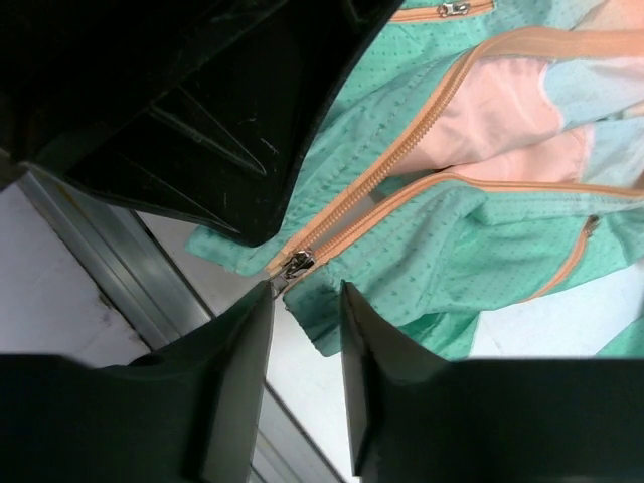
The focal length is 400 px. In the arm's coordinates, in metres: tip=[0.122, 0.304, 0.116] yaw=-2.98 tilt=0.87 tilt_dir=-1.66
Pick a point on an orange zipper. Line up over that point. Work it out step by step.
Orange zipper: at (439, 14)
Spot straight below the gripper: (305, 290)
Gap right in the picture ≈ 0.116 m
Gap up in the picture ≈ 0.169 m
Picture right, in the arm's axes = (cos(yaw), sin(yaw)) = (cos(-2.98), sin(-2.98)) = (-0.987, -0.161)
Picture up, in the arm's axes = (-sin(yaw), cos(yaw)) = (0.161, -0.987)
Move = gap right · picture right + gap up · picture up = 0.116 · (-0.987, -0.161) + 0.169 · (0.161, -0.987) = (-0.087, -0.185) m
New position = tip + move = (0.122, 0.304) + (-0.087, -0.185) = (0.035, 0.119) m
Length of the move = √((-0.087)² + (-0.185)²) = 0.204 m
Lined up before the move (within 0.02 m)? 0.204 ≥ 0.02, so no
